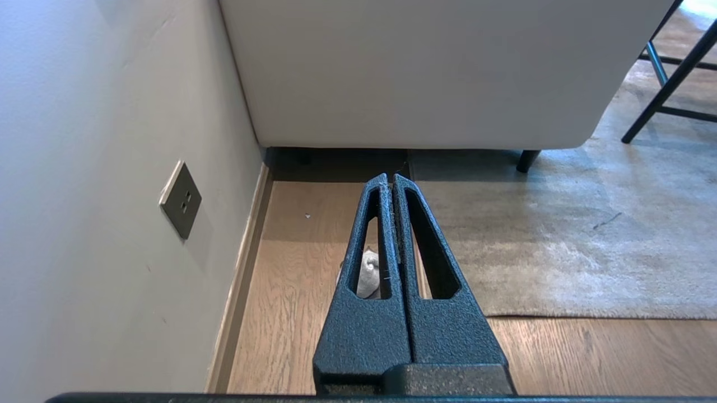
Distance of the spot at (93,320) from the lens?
Approx. 363 mm
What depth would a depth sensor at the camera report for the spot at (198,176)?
Approx. 592 mm
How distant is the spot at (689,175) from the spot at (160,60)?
Approx. 1382 mm
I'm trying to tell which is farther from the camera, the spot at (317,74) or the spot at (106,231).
The spot at (317,74)
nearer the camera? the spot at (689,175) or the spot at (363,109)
The spot at (363,109)
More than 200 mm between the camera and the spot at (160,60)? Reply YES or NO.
YES
